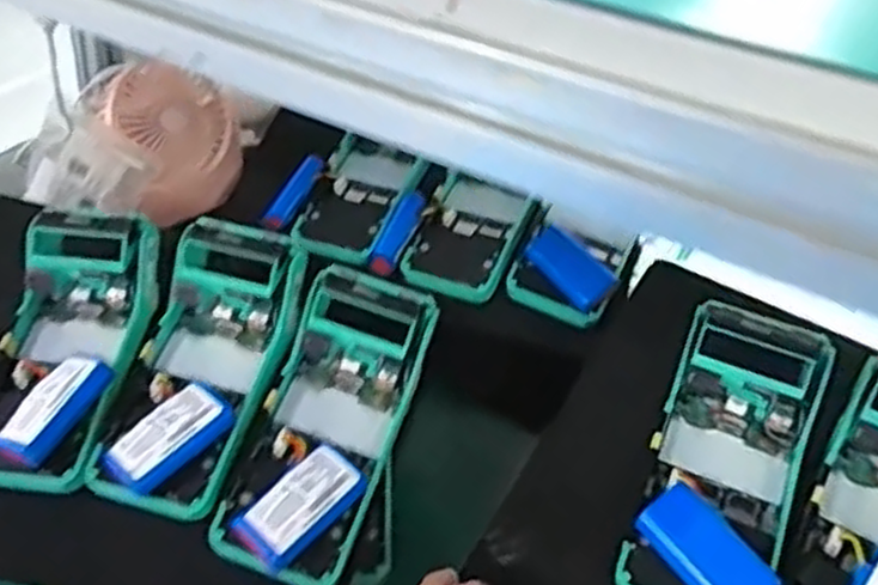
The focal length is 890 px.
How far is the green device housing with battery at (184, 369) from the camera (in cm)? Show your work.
Edges: (259, 230), (140, 510)
Physical span ≈ 18.2 cm
Span in the image = √((259 − 140)² + (510 − 230)²) = 304 px
Distance from the camera = focal length × physical span ÷ span in the image = 890 × 18.2 ÷ 304 = 53.3 cm
